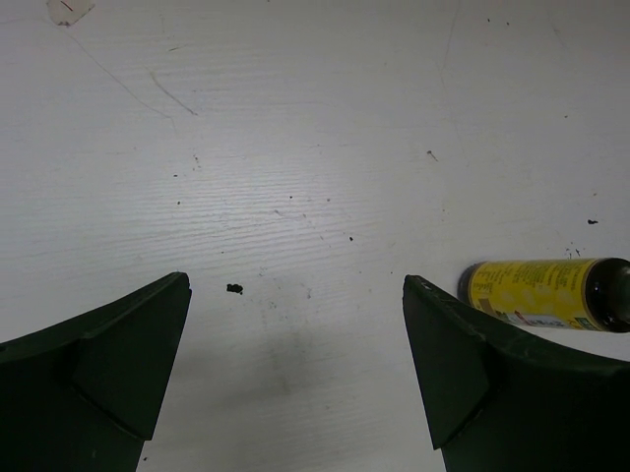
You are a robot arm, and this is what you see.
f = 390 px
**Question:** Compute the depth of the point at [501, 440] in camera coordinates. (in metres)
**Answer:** 0.075m.

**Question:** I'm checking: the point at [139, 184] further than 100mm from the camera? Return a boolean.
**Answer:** True

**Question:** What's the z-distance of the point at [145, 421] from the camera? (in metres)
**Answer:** 0.112m.

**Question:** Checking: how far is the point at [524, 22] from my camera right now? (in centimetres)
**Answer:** 32.5cm.

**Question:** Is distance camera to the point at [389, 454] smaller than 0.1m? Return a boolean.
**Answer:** False

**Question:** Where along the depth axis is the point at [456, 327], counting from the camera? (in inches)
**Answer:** 3.8in.

